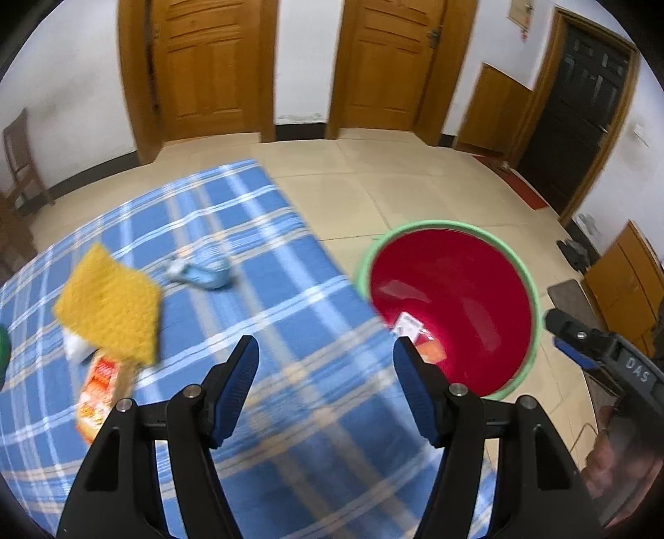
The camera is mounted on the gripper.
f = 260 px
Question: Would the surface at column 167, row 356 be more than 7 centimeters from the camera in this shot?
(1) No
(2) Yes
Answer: 2

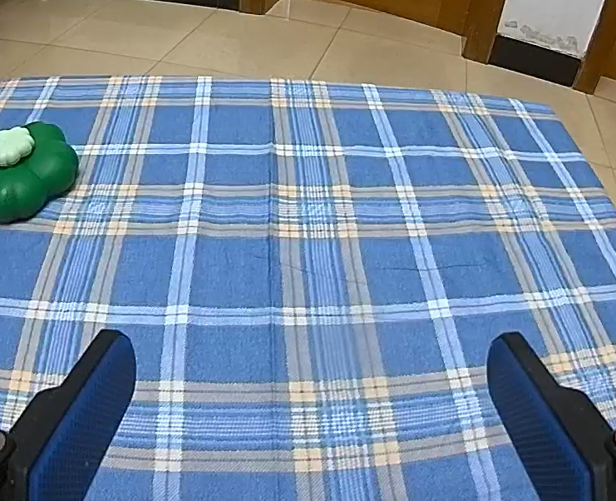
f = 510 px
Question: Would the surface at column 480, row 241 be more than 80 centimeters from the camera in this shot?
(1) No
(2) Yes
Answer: 1

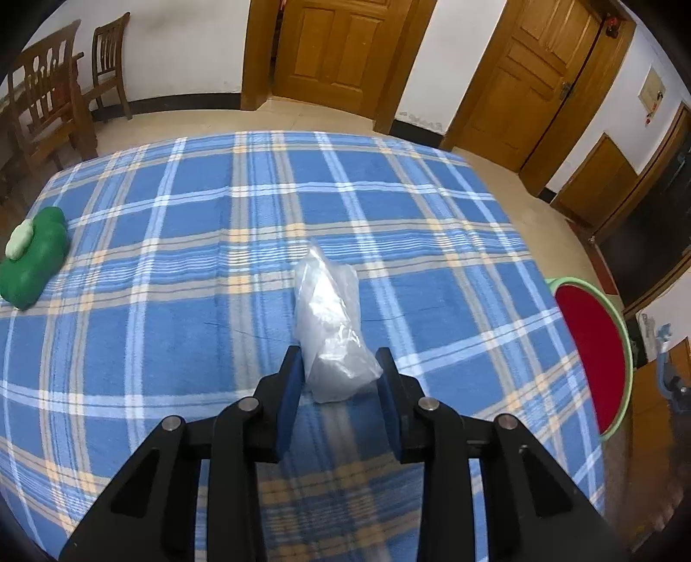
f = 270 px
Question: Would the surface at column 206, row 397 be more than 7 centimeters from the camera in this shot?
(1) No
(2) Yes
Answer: 2

